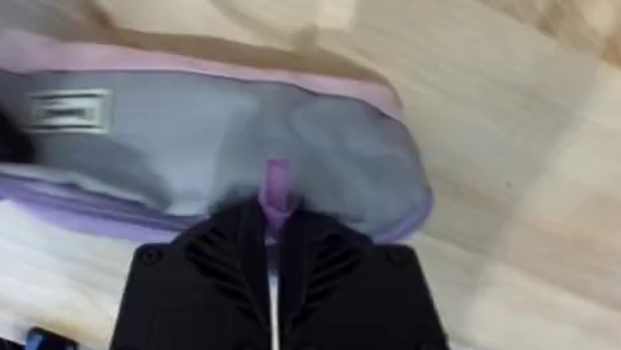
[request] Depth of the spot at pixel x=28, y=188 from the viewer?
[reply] Approximately 7.9 inches
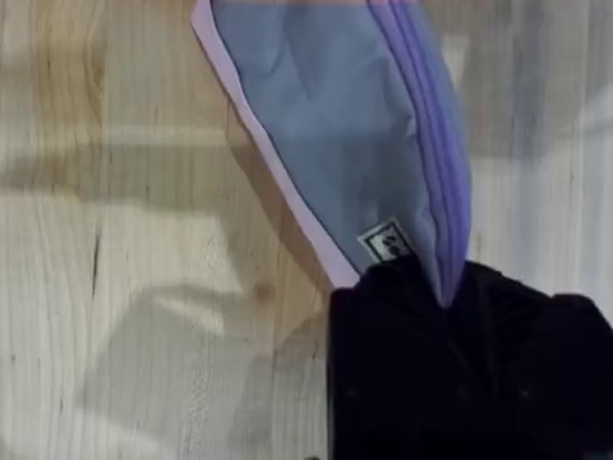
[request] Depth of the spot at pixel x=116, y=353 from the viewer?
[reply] Approximately 9.3 inches
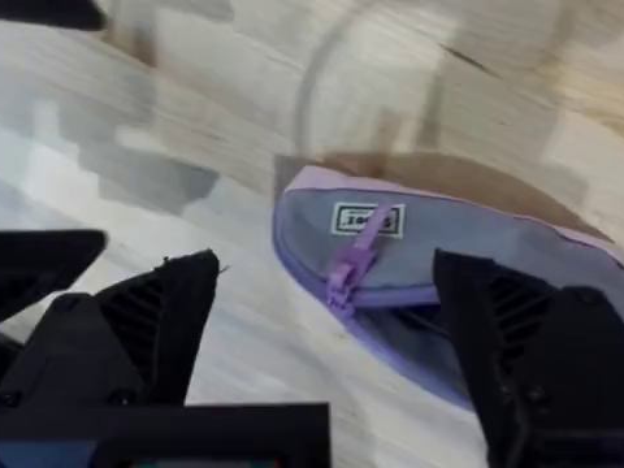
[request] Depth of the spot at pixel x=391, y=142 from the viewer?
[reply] Approximately 11.7 inches
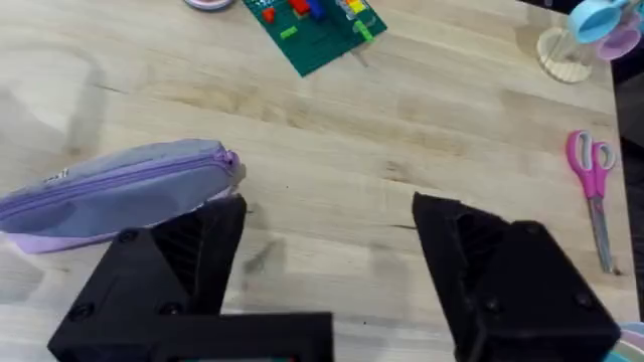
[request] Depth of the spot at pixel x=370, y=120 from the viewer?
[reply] Approximately 19.8 inches
